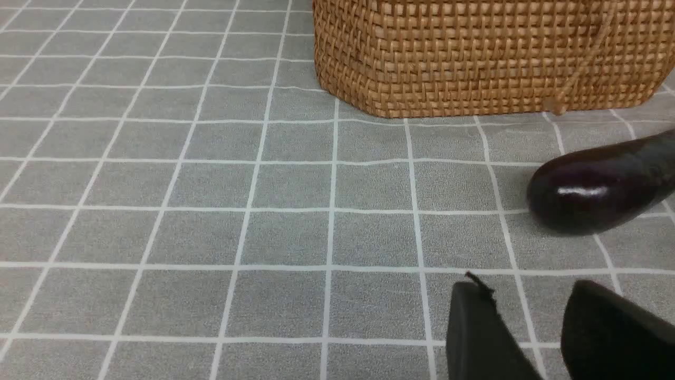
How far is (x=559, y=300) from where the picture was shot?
0.238 meters

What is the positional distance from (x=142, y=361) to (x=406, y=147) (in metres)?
0.196

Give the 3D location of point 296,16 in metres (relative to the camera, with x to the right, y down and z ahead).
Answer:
(-0.039, -0.162, 0.431)

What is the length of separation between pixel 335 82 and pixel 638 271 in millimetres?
219

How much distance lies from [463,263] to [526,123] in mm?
129

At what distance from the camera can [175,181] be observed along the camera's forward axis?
0.960 feet

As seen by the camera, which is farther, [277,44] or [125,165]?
[277,44]

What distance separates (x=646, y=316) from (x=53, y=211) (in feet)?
0.955

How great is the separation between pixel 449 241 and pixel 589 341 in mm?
156

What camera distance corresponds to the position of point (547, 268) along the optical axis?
0.250 m

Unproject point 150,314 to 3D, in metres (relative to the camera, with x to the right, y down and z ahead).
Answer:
(-0.093, 0.058, 0.233)

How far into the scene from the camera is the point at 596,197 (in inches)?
9.27

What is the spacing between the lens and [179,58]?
0.383 meters

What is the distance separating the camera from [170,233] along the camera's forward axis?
0.874 feet

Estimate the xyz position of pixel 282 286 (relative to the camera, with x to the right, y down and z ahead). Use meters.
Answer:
(-0.029, 0.046, 0.243)

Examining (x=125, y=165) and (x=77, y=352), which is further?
(x=125, y=165)

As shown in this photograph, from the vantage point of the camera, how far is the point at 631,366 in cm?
9.2

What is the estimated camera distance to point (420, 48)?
11.66 inches

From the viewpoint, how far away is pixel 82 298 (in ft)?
0.784

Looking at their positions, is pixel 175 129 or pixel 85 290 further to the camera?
pixel 175 129

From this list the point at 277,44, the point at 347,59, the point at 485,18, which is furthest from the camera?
the point at 277,44

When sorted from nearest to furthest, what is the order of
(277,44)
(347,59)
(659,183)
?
1. (659,183)
2. (347,59)
3. (277,44)
